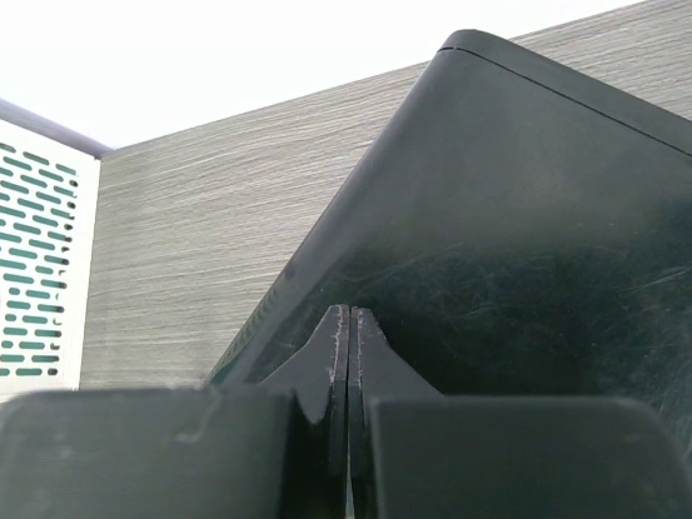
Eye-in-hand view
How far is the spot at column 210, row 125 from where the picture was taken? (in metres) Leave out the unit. 0.461
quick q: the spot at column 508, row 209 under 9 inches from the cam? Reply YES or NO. YES
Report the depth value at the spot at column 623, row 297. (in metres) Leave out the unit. 0.123
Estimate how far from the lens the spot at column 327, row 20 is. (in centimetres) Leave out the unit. 33.5
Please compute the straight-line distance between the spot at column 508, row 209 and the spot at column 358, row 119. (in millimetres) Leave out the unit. 268
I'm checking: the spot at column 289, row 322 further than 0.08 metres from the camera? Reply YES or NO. YES
